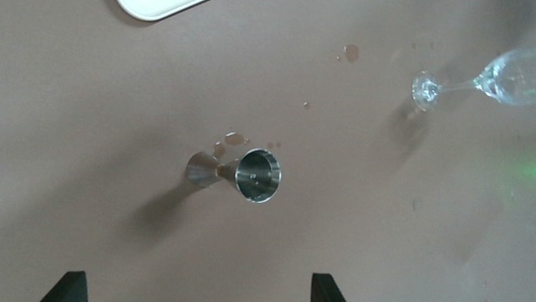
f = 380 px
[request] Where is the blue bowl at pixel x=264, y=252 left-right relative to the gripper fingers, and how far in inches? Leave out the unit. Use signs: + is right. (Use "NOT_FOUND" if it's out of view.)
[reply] NOT_FOUND
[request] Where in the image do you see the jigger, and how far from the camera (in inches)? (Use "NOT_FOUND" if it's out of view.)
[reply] x=254, y=175, 14.0 in
